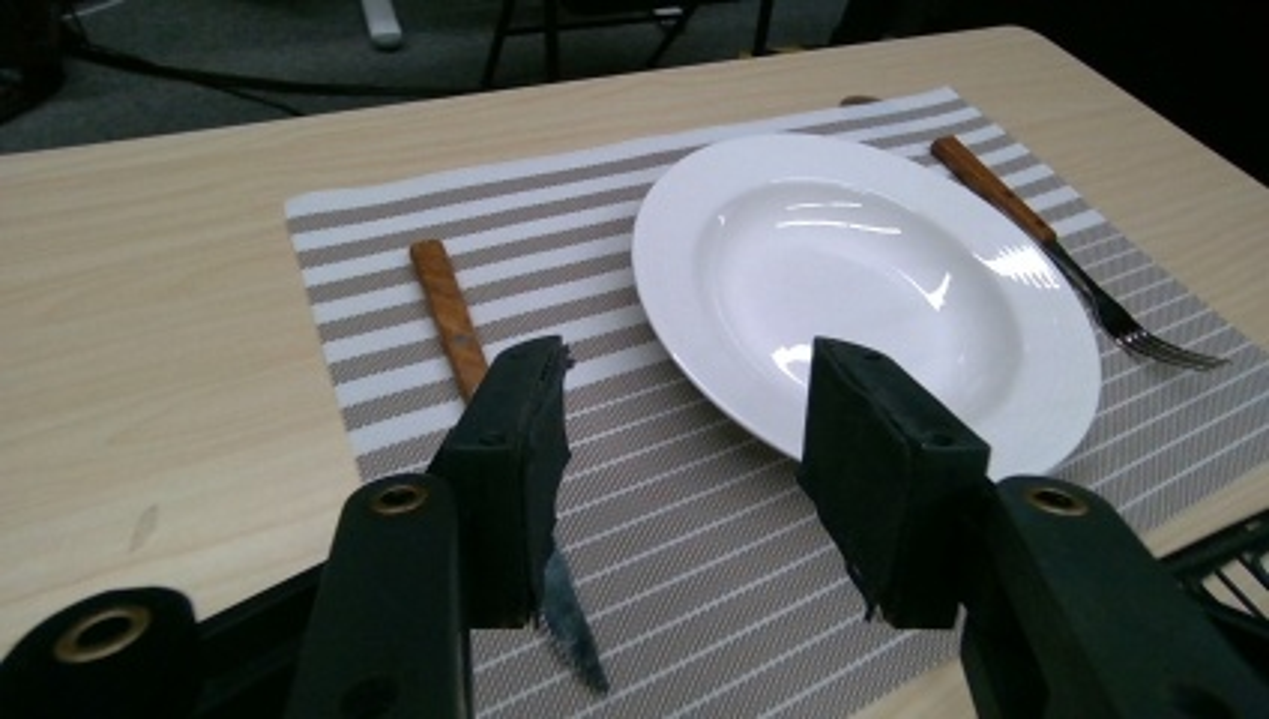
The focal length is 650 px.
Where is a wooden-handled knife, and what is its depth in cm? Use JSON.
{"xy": [450, 316], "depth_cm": 27.6}
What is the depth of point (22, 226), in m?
0.286
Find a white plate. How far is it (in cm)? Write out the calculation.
Pixel: (860, 283)
Edges: (634, 281), (1091, 321)
Size in pixels = √((1091 − 634)² + (321 − 281)²) = 459 px
Real size ≈ 20.9 cm
Distance = focal length × real size ÷ size in pixels = 650 × 20.9 ÷ 459 = 29.6 cm
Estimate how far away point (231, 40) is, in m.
1.467
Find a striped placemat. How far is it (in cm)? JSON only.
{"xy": [704, 525], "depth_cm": 24.6}
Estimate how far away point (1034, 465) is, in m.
0.240
